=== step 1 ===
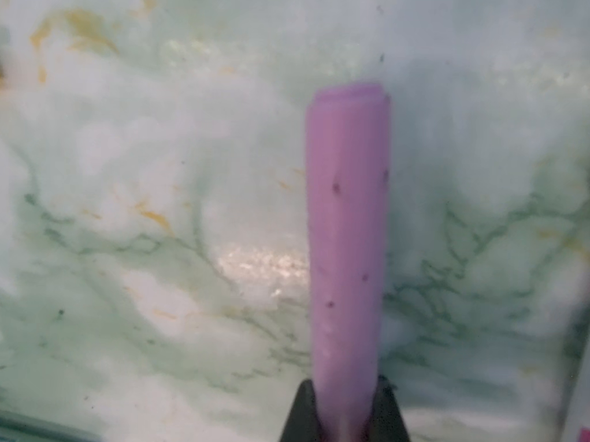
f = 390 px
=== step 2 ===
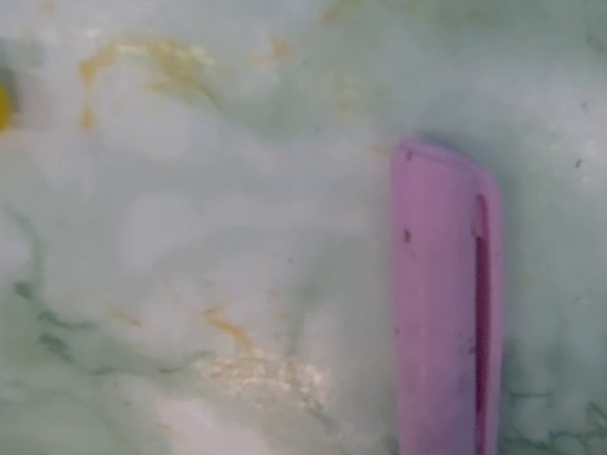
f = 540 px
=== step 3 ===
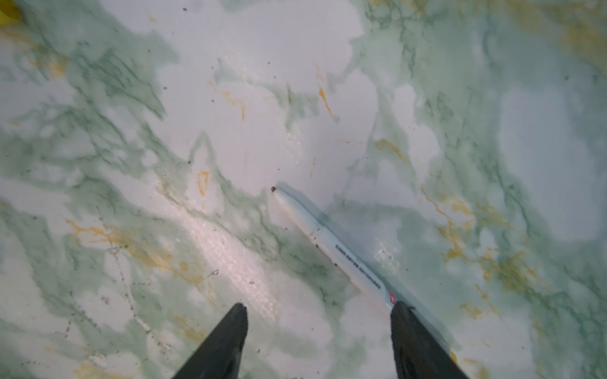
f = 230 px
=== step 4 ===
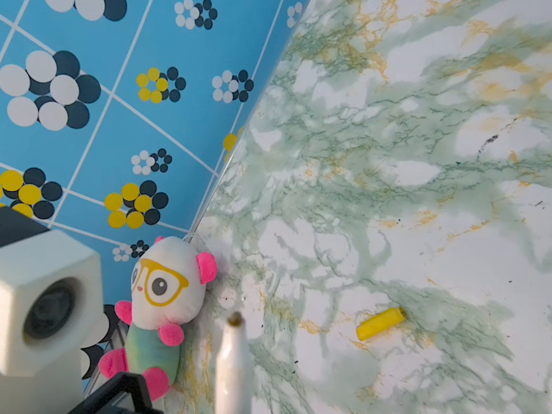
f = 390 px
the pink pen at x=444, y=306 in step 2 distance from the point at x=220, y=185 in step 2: 1.6 inches.
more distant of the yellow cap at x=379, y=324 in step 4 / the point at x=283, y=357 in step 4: The point at x=283, y=357 in step 4.
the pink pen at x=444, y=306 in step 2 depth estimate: 3.0 inches.
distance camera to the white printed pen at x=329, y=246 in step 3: 4.8 inches.
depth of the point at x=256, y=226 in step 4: 18.6 inches.
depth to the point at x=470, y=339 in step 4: 11.3 inches.
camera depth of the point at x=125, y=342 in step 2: 4.1 inches.
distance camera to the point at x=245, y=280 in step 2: 3.8 inches.
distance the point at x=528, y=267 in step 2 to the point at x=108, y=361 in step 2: 3.0 inches.
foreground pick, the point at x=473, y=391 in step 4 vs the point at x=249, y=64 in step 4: The point at x=473, y=391 in step 4.
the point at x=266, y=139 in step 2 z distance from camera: 3.5 inches.
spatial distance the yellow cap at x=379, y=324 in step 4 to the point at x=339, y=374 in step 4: 2.2 inches.
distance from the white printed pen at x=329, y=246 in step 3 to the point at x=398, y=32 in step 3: 4.0 inches.
